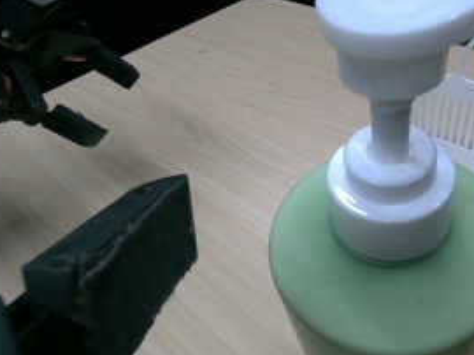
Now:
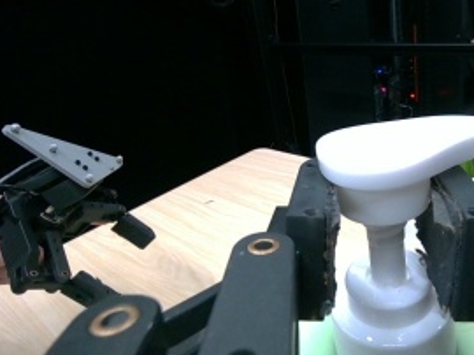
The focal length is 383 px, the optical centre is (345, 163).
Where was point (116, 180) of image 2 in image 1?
[107, 28]
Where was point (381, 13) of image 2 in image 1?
out of view
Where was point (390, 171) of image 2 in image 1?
moved
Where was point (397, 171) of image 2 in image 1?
moved
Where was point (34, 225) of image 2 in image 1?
out of view
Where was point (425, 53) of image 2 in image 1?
out of view
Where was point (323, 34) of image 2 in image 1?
out of view
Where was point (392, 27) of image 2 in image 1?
out of view
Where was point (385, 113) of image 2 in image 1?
out of view
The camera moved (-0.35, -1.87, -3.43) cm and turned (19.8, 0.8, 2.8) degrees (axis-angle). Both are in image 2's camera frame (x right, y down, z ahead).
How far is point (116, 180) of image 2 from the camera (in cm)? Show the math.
In image 1: (107, 28)
Lens distortion: small
With the camera's turn undone = (107, 28) rotated by (-19.8, -0.8, -2.8) degrees = (109, 176)
Shift in x = 109 - 116 = -7 px, too small to triangulate
Estimated depth ≈ 136.4 cm
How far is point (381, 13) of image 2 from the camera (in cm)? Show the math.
In image 1: out of view, so can't triangulate
Estimated depth ≈ 218.6 cm
